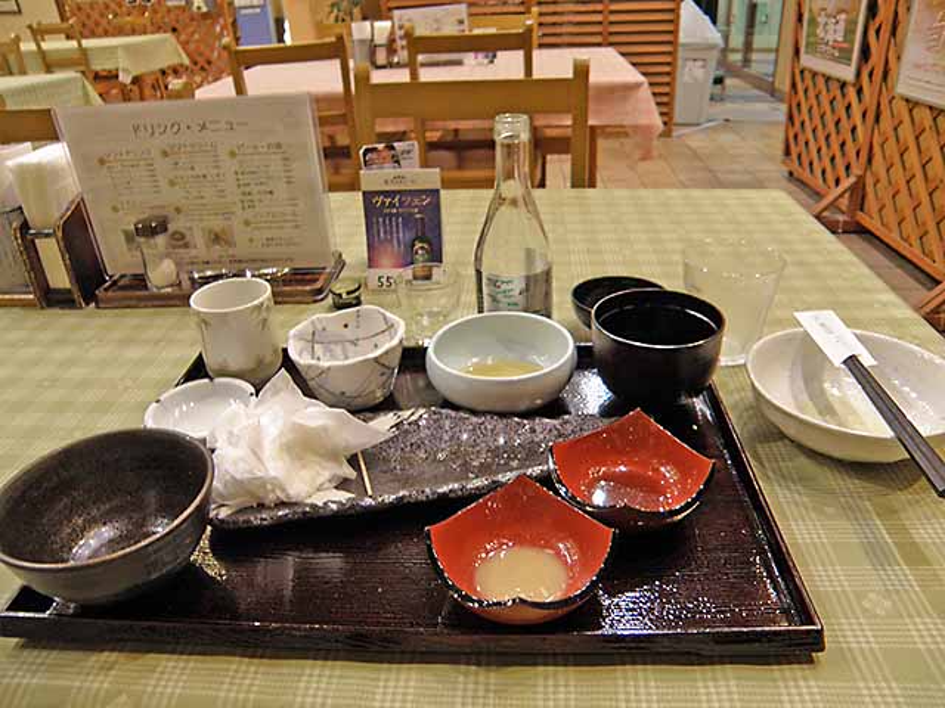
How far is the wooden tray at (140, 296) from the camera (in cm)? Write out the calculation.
Edges: (95, 301), (340, 275)
True span ~ 30.1 cm
Span in the image = sqrt((340 - 95)**2 + (301 - 275)**2) = 246 px
Focal length ~ 710 px
Distance = focal length * true span / span in the image = 710 * 30.1 / 246 = 86.9 cm
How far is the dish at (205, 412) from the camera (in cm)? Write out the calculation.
Edges: (143, 423), (255, 390)
True span ~ 9.3 cm
Span in the image = sqrt((255 - 143)**2 + (423 - 390)**2) = 117 px
Distance = focal length * true span / span in the image = 710 * 9.3 / 117 = 56.4 cm
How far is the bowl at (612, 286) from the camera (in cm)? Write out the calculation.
Edges: (582, 326), (659, 284)
True span ~ 9.1 cm
Span in the image = sqrt((659 - 582)**2 + (326 - 284)**2) = 88 px
Distance = focal length * true span / span in the image = 710 * 9.1 / 88 = 73.4 cm
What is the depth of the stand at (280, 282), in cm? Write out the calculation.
Edges: (95, 301), (339, 276)
True span ~ 30.1 cm
Span in the image = sqrt((339 - 95)**2 + (301 - 276)**2) = 245 px
Distance = focal length * true span / span in the image = 710 * 30.1 / 245 = 87.2 cm
